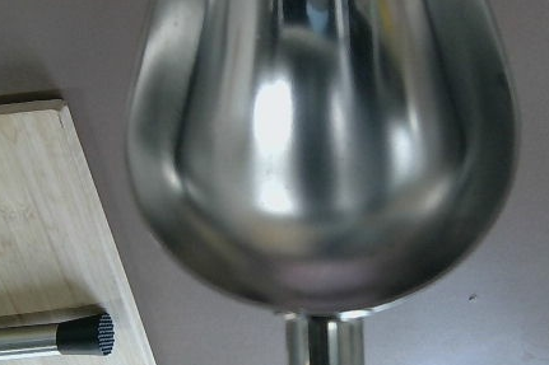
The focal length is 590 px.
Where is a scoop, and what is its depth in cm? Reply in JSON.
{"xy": [321, 131], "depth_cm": 11.2}
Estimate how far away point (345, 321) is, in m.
0.115
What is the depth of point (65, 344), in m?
0.441
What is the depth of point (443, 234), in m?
0.123
